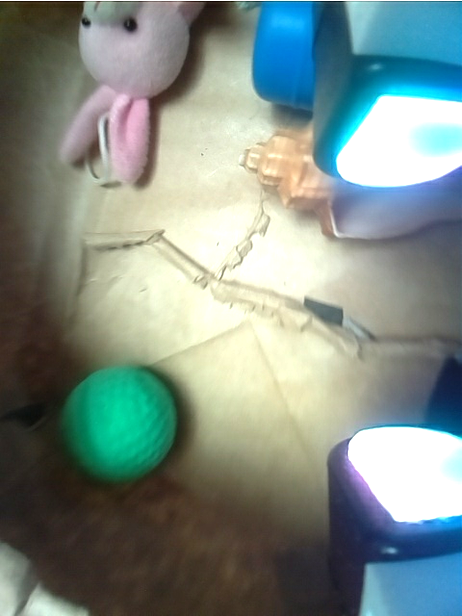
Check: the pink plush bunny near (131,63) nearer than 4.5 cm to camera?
Nope.
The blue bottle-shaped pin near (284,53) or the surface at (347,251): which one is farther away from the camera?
The surface at (347,251).
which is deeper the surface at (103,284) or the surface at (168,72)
The surface at (103,284).
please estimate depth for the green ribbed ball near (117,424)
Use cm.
About 10.0 cm.
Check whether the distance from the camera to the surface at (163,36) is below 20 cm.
Yep.
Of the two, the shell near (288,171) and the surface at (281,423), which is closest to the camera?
The shell near (288,171).
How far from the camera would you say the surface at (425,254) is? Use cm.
About 10.1 cm.
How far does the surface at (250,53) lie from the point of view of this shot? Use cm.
About 10.6 cm.
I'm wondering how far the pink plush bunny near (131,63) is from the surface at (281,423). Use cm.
About 13.6 cm.
